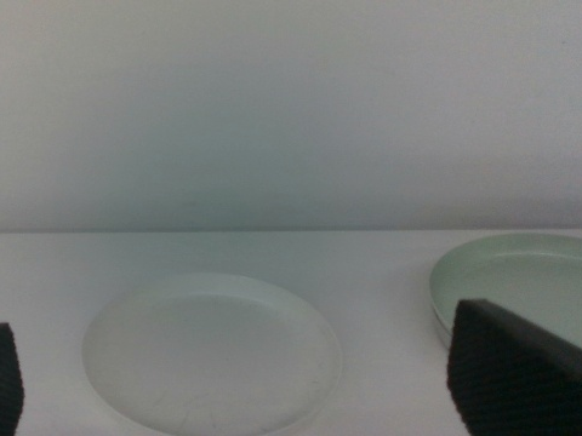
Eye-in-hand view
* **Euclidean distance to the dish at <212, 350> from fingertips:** 11.8 inches
